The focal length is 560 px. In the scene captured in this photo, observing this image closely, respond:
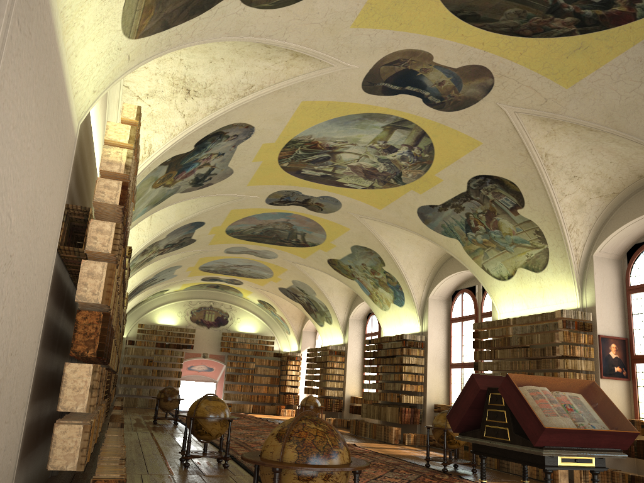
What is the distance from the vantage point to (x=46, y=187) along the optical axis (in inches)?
179

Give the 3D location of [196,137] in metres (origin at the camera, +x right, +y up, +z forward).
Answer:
(-2.44, 2.24, 10.86)

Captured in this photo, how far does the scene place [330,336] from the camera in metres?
29.7

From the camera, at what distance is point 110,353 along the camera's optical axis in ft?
27.1

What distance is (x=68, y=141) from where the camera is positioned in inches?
210

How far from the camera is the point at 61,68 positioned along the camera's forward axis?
4.48 m

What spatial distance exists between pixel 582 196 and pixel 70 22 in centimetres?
1163

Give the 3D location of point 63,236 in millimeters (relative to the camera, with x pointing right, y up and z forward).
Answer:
(-2996, 184, 6471)

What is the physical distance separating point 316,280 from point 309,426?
21330 millimetres

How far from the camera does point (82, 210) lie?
638 centimetres

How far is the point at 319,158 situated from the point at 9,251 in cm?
1124

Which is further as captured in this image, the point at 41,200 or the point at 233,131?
the point at 233,131

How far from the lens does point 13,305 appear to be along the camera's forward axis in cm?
397

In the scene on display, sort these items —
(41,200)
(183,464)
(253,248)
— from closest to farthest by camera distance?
(41,200) → (183,464) → (253,248)

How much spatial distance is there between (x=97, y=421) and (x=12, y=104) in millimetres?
5853

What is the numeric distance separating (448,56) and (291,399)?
2743cm

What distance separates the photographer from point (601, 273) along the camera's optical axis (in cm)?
1349

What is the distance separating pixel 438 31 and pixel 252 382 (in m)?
28.9

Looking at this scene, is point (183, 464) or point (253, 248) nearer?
point (183, 464)

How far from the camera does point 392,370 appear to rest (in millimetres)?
20649

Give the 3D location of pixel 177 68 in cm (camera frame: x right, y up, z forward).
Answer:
(-242, 309, 934)

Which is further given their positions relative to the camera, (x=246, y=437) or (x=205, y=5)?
(x=246, y=437)

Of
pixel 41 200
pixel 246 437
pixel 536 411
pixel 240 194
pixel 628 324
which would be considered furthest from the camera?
pixel 246 437
